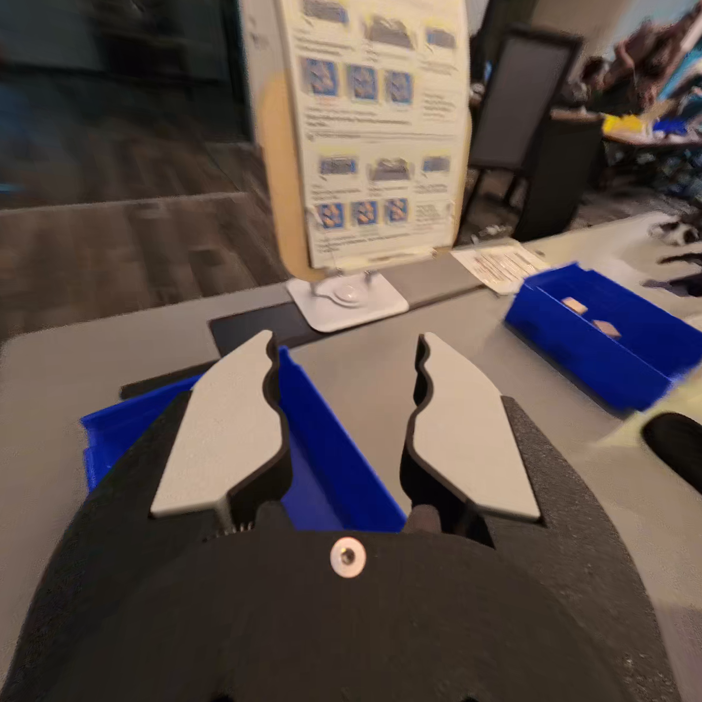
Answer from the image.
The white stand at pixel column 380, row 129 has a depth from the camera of 39.8 cm.
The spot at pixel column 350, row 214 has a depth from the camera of 42.4 cm.
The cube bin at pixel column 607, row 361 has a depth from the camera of 50.1 cm.
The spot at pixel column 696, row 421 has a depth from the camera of 53.5 cm.
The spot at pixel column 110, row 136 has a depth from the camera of 306.5 cm.
